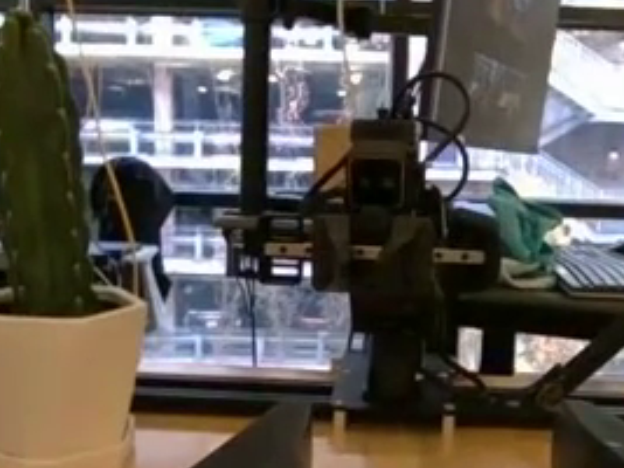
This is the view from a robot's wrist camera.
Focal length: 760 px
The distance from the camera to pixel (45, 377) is 0.58 meters.
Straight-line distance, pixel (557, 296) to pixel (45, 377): 0.73 meters.
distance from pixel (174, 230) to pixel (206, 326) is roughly 0.47 meters
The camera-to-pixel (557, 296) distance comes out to 1.06 meters.
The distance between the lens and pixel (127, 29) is 3.55 meters.
